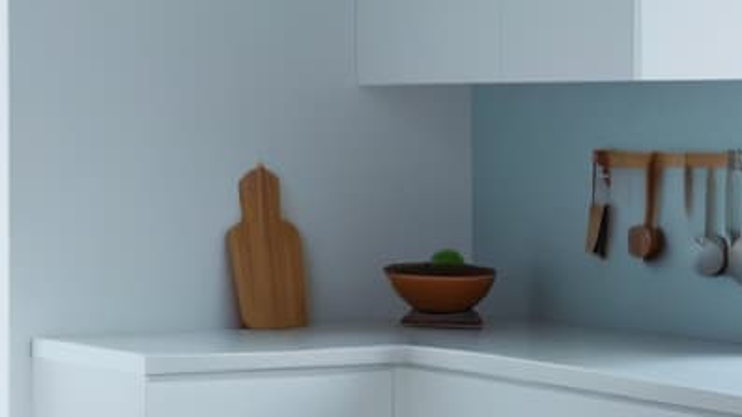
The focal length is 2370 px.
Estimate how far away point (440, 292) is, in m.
5.391
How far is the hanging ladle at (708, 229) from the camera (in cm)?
509.4
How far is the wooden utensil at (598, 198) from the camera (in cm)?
541.0
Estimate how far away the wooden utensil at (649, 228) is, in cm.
527.3
